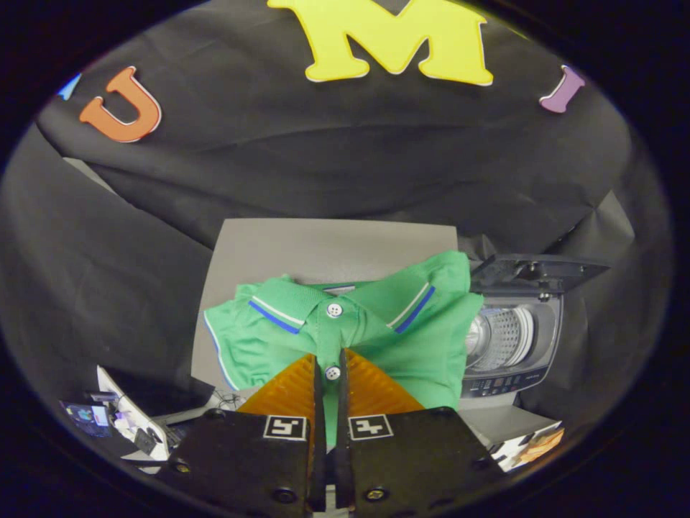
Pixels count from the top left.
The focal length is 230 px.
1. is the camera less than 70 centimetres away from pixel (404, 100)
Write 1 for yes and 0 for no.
1
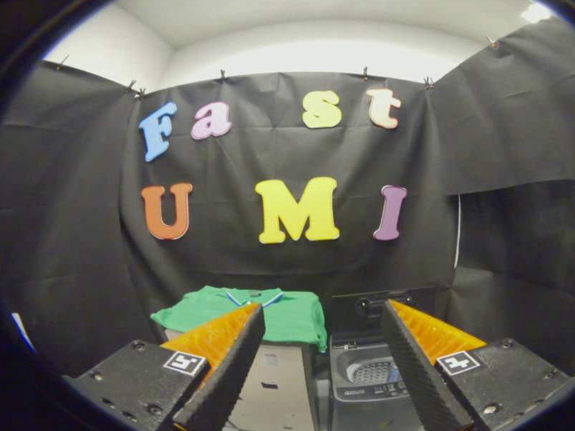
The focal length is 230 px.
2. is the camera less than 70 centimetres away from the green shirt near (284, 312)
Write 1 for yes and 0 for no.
1
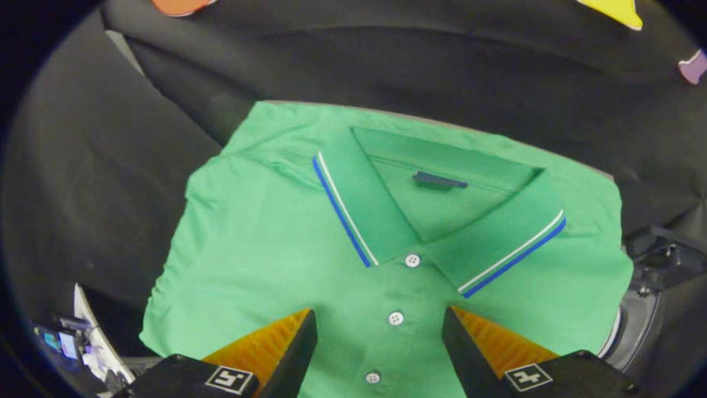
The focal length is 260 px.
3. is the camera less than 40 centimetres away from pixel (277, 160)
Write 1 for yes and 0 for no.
1
